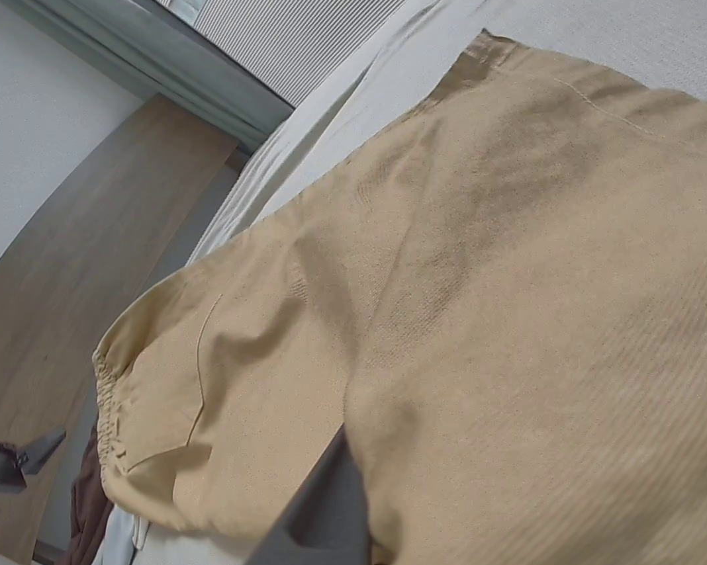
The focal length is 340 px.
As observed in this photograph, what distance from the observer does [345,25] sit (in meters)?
0.912

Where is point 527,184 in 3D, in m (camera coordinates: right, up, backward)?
(0.065, 0.036, -0.115)

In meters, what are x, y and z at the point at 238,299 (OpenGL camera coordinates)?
(-0.091, -0.014, -0.268)

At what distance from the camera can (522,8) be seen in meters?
0.176

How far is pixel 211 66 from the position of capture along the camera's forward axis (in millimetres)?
1000

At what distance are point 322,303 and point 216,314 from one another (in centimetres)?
11.8

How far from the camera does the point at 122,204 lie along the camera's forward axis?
940 mm

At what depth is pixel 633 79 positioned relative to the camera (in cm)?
10.0

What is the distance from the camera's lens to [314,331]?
0.651 feet

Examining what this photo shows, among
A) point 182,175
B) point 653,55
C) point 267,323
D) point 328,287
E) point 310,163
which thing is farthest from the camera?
point 182,175

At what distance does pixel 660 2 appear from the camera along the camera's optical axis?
81 mm

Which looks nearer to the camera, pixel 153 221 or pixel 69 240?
pixel 69 240

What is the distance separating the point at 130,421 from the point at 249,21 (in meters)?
1.215

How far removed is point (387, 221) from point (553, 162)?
95 millimetres

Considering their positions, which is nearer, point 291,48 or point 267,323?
point 267,323

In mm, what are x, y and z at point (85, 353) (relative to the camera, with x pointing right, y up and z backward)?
(-695, -200, -769)

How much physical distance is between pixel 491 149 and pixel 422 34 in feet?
1.047

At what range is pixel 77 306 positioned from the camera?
0.789 meters

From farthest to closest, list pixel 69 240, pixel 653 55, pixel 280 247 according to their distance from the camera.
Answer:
pixel 69 240, pixel 280 247, pixel 653 55

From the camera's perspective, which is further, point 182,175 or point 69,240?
point 182,175

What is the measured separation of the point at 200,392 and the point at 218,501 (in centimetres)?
8.3

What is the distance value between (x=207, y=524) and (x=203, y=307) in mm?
182

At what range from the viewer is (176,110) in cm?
114.0
